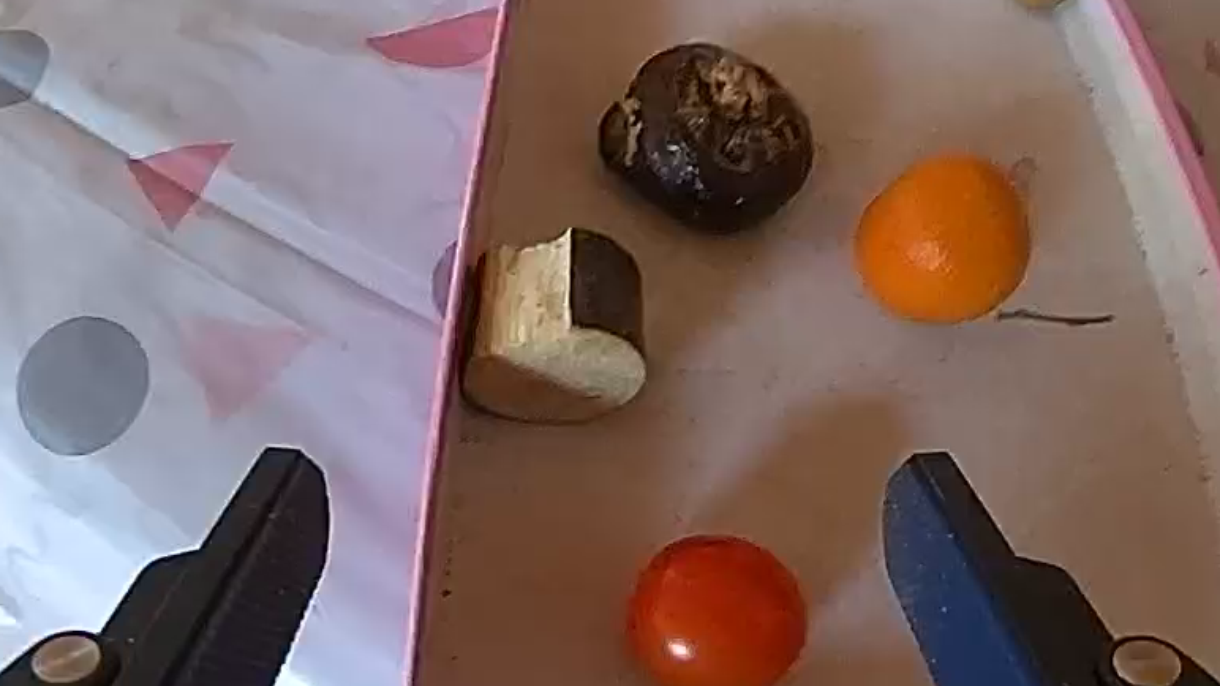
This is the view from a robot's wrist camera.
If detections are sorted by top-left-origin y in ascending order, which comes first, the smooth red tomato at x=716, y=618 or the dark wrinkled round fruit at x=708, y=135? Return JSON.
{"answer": "the dark wrinkled round fruit"}
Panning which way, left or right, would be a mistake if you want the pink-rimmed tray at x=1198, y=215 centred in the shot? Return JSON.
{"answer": "left"}
